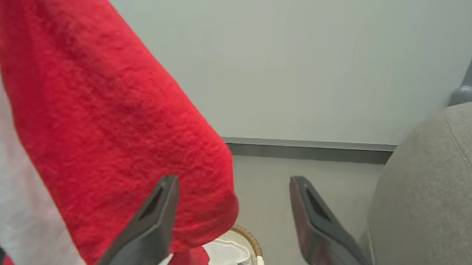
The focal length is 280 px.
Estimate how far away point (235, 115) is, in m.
0.712
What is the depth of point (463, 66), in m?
0.523
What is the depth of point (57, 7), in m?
0.117
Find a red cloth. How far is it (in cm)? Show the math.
Location: (114, 131)
Opposite edges: (20, 143), (163, 68)
Size in the image = √((163 − 20)² + (143 − 68)²) = 161 px
Physical size ≈ 7.3 cm
Distance = focal length × physical size ÷ size in the image = 280 × 7.3 ÷ 161 = 12.7 cm
